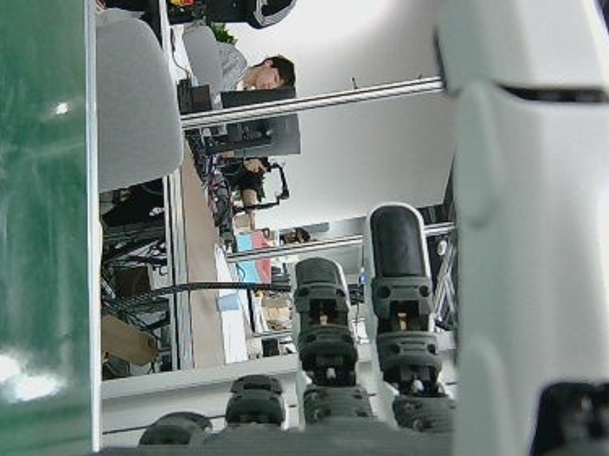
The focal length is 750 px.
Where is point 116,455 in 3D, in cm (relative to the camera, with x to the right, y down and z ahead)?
(-2.4, 2.9, 9.3)

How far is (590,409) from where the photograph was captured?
7.5 cm

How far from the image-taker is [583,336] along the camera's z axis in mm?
76

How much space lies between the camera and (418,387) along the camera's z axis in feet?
0.78

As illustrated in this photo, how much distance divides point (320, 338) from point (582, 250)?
0.16 meters

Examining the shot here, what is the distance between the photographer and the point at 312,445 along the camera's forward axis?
9.4cm

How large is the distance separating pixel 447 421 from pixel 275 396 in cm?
4.9

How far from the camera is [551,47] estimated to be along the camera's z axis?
8.4 centimetres

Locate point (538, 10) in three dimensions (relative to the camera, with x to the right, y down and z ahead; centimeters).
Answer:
(2.6, -2.4, 8.5)

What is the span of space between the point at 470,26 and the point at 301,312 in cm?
16.3

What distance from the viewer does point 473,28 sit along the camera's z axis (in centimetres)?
8.7

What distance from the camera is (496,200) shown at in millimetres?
82

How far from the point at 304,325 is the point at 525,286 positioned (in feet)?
0.53

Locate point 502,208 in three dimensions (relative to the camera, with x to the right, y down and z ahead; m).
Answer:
(0.021, -0.002, 0.081)

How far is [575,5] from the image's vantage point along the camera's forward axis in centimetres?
8.6

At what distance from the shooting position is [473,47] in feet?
0.29
